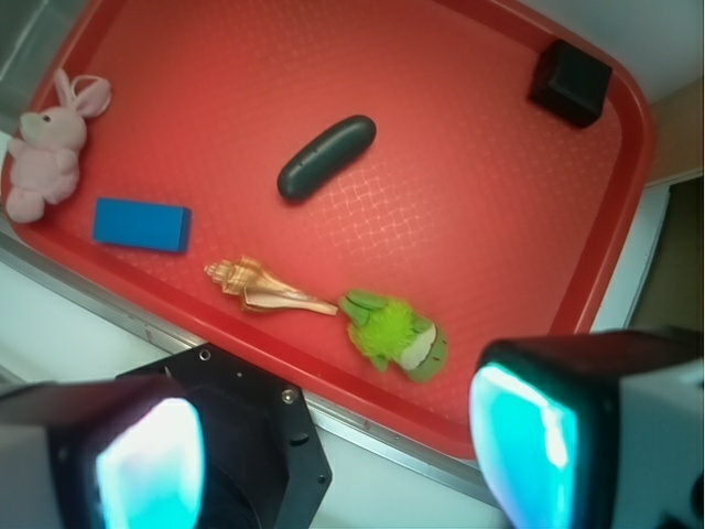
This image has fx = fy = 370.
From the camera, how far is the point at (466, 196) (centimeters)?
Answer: 24.5
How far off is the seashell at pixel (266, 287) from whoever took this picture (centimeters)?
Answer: 21.4
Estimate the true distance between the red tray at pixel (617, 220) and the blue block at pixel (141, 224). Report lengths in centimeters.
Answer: 31.3
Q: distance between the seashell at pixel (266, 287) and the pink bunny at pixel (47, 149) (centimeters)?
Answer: 16.9
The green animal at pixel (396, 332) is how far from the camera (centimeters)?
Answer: 20.2
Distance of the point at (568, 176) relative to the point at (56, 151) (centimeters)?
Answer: 34.7
